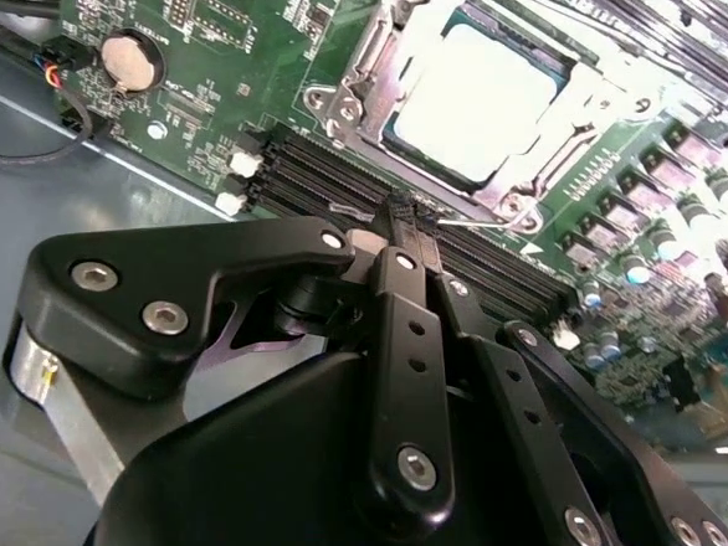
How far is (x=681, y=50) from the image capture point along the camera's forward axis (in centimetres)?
14.4

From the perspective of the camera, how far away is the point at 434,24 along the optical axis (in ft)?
0.48

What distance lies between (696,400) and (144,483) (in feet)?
0.73

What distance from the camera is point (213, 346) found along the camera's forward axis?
0.09 metres

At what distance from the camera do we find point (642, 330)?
216 millimetres

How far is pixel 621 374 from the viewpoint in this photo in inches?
9.24

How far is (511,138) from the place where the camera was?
0.17m

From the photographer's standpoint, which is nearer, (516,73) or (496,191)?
(516,73)

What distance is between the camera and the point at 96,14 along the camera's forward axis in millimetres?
172

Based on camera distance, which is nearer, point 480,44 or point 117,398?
point 117,398

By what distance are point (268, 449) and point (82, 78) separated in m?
0.19

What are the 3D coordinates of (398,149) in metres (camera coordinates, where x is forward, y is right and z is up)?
(0.178, 0.012, 0.045)

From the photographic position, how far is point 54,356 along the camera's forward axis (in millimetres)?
70

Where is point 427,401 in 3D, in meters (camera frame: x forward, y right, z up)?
(0.075, 0.010, -0.019)

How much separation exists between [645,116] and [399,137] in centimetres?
8.0

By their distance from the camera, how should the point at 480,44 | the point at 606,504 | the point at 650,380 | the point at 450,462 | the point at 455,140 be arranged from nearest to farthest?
the point at 450,462 → the point at 606,504 → the point at 480,44 → the point at 455,140 → the point at 650,380

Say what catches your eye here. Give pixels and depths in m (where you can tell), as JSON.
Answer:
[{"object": "thin wire locking lever", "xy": [483, 222]}, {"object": "cpu cover", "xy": [355, 80], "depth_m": 0.164}]

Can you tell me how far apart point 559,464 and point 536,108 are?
119mm
